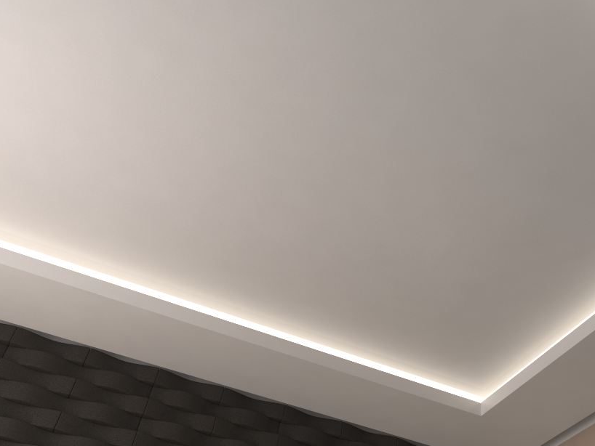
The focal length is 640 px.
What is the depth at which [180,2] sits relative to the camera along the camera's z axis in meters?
2.40

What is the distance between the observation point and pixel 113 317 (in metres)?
3.66

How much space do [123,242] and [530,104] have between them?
7.08 feet

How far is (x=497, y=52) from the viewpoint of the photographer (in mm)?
2297

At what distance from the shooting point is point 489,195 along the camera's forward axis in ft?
9.21

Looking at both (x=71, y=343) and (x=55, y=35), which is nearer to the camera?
(x=55, y=35)

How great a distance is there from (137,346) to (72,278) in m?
0.59

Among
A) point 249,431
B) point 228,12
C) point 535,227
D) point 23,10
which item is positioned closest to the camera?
point 228,12

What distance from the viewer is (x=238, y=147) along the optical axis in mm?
2859

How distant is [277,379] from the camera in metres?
3.90

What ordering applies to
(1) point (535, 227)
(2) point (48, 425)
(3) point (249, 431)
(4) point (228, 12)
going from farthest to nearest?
(3) point (249, 431), (2) point (48, 425), (1) point (535, 227), (4) point (228, 12)

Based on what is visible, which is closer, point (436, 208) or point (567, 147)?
point (567, 147)

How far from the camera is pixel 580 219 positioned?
282 centimetres

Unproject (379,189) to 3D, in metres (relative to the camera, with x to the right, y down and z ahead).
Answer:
(0.37, -0.15, 2.90)

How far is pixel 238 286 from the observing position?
11.8ft

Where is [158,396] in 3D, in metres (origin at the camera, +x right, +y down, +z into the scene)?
(-0.80, 1.02, 3.90)

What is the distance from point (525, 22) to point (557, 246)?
4.01 ft

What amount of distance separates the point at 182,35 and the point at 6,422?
2.26m

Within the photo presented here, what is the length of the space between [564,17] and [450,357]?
7.38 feet

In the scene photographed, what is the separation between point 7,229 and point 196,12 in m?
1.76

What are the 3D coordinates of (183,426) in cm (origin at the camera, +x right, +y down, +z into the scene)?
(-64, 117, 380)

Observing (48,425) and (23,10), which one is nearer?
(23,10)

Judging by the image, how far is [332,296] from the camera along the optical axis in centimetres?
353
